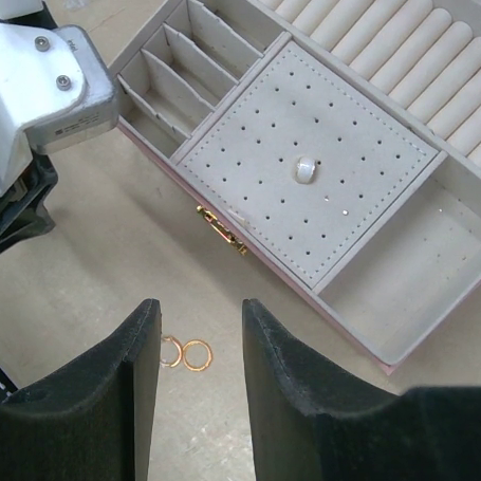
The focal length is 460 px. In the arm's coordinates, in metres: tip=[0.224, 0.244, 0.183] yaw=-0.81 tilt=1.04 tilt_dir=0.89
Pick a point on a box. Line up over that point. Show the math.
Box: pixel (363, 131)
Where the gripper would land: (254, 313)
Gap right in the image ~ 0.066 m
Gap up in the image ~ 0.094 m
Image right, in the arm's axes = (cos(yaw), sin(yaw)) = (cos(-0.81), sin(-0.81)) = (0.689, -0.724)
Image up, in the arm's axes = (-sin(yaw), cos(yaw)) = (0.724, 0.689)
Move = gap right * image right + gap up * image up = 0.066 * (0.689, -0.724) + 0.094 * (0.724, 0.689) = (0.114, 0.017) m
Goal = tip + move = (0.224, 0.244) + (0.114, 0.017) = (0.338, 0.261) m
Distance to move = sqrt(0.114**2 + 0.017**2) = 0.115 m
Lined up before the move (within 0.02 m)? 0.115 >= 0.02, so no
